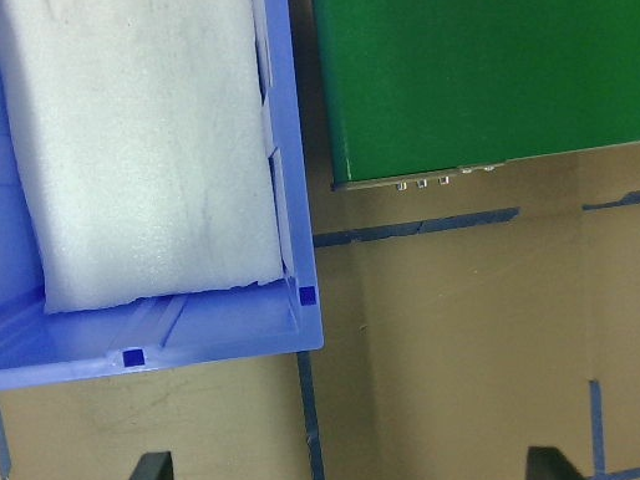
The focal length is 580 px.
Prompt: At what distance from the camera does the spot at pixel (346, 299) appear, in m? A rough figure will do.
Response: 0.45 m

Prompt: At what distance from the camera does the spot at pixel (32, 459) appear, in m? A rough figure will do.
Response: 0.44 m

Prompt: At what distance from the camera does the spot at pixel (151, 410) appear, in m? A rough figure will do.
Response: 0.44 m

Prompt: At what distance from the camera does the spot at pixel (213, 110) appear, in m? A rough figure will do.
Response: 0.39 m

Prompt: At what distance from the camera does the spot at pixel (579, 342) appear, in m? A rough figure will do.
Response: 0.48 m

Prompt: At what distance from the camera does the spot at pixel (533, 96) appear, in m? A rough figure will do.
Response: 0.38 m

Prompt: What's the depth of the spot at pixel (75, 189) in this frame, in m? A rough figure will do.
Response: 0.38 m

